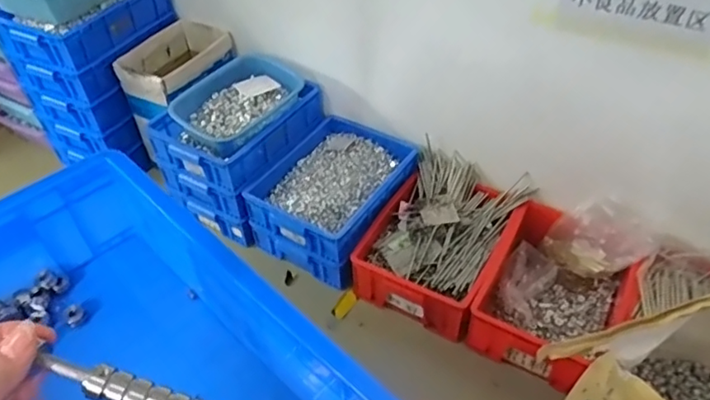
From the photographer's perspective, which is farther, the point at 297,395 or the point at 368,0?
the point at 368,0

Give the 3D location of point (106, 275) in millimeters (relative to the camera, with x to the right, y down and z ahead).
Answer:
(-251, 76, 574)

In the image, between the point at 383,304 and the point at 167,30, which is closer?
the point at 383,304

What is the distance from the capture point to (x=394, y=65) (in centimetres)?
180.5

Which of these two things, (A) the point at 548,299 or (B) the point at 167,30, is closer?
(A) the point at 548,299

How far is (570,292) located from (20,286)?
4.168 feet

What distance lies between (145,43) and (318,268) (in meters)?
0.94

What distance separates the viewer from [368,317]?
1415mm

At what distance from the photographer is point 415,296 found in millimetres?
1352

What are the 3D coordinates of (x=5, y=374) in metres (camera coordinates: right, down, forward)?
(-0.175, 0.087, 0.284)

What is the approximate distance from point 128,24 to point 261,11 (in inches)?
15.89

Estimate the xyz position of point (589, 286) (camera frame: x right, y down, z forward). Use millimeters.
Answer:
(594, 220, 1446)

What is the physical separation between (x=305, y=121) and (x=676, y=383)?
1139 millimetres

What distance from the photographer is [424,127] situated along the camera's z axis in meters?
1.95

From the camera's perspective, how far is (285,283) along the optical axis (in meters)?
1.54

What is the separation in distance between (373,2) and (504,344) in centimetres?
96.7

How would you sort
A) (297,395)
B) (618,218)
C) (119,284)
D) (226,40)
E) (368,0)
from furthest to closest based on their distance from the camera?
(226,40)
(368,0)
(618,218)
(119,284)
(297,395)

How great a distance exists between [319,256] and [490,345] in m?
0.47

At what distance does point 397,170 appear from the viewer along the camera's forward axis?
167.9 centimetres

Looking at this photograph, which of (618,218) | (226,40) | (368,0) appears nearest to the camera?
(618,218)

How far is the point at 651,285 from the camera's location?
1.29 m

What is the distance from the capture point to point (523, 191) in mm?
1531

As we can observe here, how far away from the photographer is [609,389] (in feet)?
2.42
